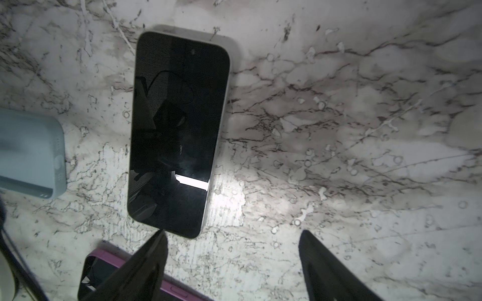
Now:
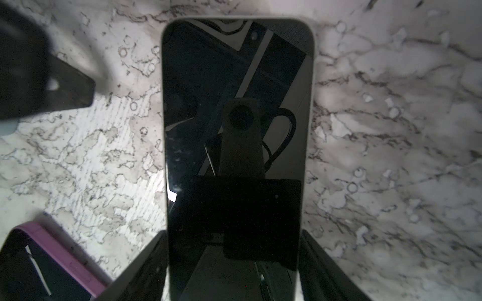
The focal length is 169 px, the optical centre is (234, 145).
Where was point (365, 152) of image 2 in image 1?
[309, 137]
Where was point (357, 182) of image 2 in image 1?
[309, 158]
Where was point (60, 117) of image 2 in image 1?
[95, 171]
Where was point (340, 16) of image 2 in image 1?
[268, 50]
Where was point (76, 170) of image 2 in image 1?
[117, 205]
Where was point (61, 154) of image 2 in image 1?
[103, 197]
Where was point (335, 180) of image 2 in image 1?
[295, 162]
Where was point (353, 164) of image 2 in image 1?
[304, 147]
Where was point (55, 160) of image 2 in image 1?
[100, 202]
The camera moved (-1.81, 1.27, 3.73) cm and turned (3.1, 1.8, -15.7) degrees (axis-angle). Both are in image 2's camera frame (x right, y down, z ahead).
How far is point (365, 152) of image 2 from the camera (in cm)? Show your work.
Match in image 1: (309, 137)
Lens distortion: small
Corrected for the turn = (309, 137) rotated by (-3.1, -1.8, 15.7) degrees = (301, 166)
Shift in x = 301 - 365 = -64 px
Pixels from centre = 301 - 234 = 67 px
Depth = (focal length * move right - pixels from centre * move ahead) / shift = (169 * (-1.81) - 67 * 3.73) / (-64) = (-305.89 - 249.91) / (-64) = -555.8 / (-64) = 8.7 cm
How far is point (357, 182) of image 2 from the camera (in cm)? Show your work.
Match in image 1: (309, 158)
Lens distortion: small
Corrected for the turn = (309, 158) rotated by (-3.1, -1.8, 15.7) degrees = (296, 186)
Shift in x = 296 - 357 = -61 px
Pixels from centre = 296 - 234 = 62 px
Depth = (focal length * move right - pixels from centre * move ahead) / shift = (169 * (-1.81) - 62 * 3.73) / (-61) = (-305.89 - 231.26) / (-61) = -537.15 / (-61) = 8.8 cm
